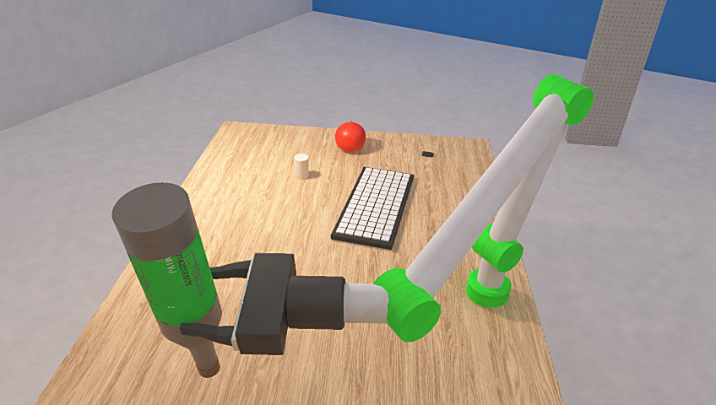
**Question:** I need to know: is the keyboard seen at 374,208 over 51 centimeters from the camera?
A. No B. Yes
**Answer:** B

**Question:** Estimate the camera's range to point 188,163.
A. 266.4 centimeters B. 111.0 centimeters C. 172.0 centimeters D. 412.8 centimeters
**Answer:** A

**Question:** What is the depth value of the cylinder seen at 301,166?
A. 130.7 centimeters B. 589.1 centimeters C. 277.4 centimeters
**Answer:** A

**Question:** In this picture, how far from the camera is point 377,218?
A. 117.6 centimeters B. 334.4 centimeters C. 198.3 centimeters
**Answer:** A

